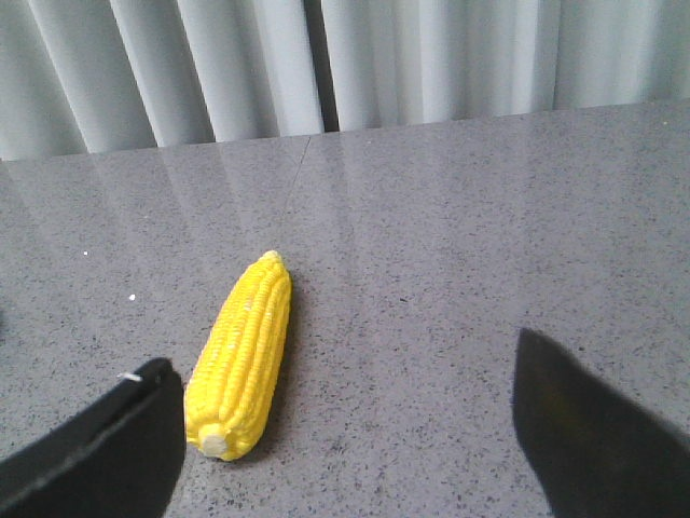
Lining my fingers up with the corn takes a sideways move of sixty-five millimetres to the left.
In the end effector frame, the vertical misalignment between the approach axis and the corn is one hundred five millimetres down.
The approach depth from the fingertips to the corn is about one hundred forty-three millimetres.
